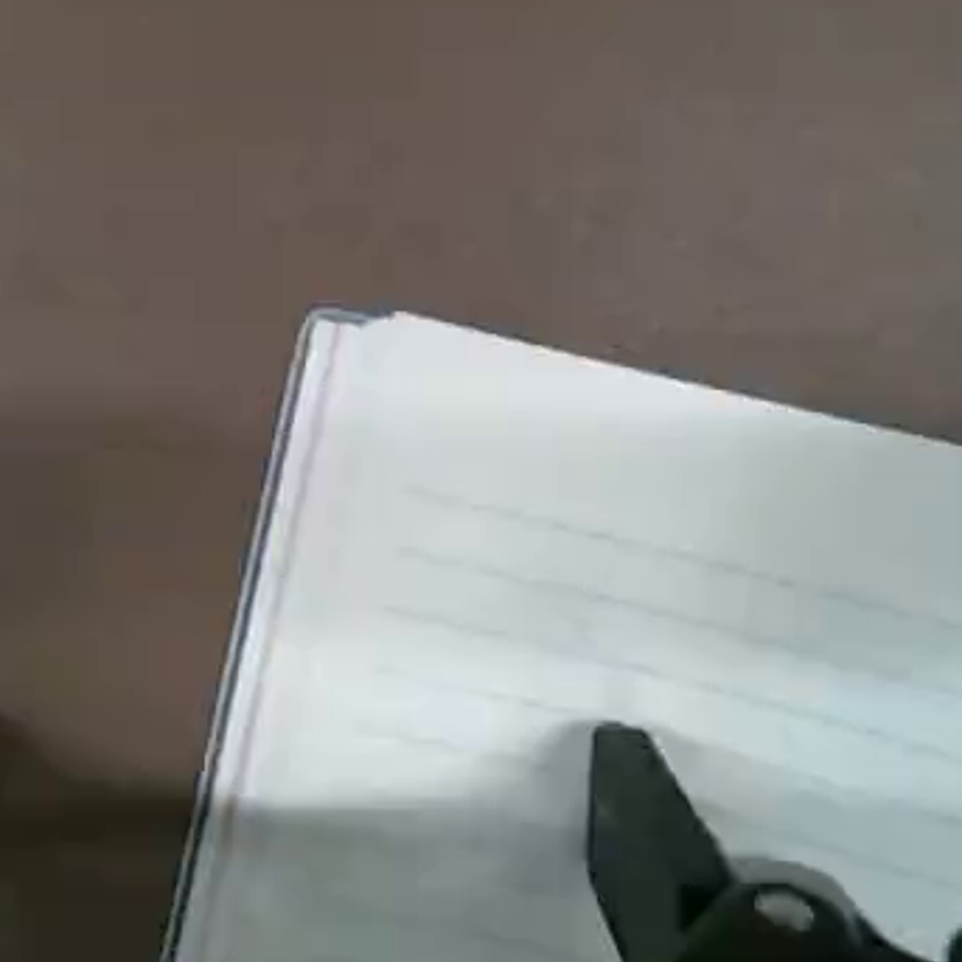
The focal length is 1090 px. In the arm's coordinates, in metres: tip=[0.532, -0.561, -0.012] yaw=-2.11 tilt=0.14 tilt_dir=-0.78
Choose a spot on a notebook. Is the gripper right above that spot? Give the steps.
Notebook: at (918, 663)
Spot straight below the gripper: (275, 735)
Error right in the picture ≈ 0.084 m
Error up in the picture ≈ 0.014 m
Picture right, in the arm's axes = (cos(yaw), sin(yaw)) = (cos(-2.11), sin(-2.11)) = (-0.513, -0.858)
Picture up, in the arm's axes = (-sin(yaw), cos(yaw)) = (0.858, -0.513)
Move = error right × picture right + error up × picture up = 0.084 × (-0.513, -0.858) + 0.014 × (0.858, -0.513) = (-0.031, -0.079) m
New position = tip + move = (0.532, -0.561) + (-0.031, -0.079) = (0.501, -0.640) m
Distance to move = √((-0.031)² + (-0.079)²) = 0.085 m
Lined up (within 0.02 m)? 0.085 ≥ 0.02, so no
